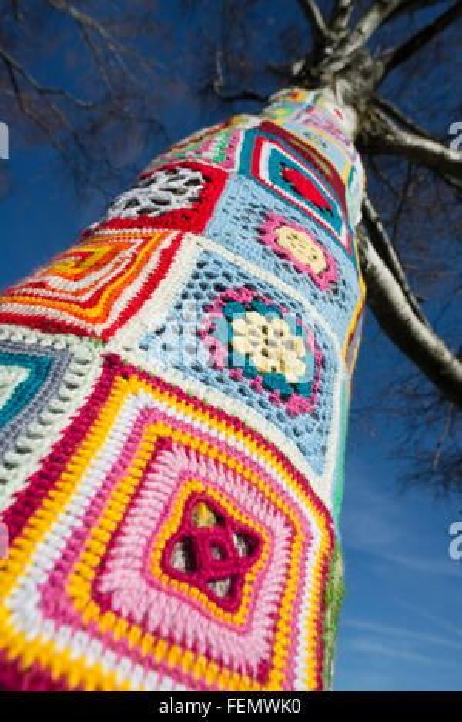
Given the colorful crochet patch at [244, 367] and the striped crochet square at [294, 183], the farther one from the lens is the striped crochet square.
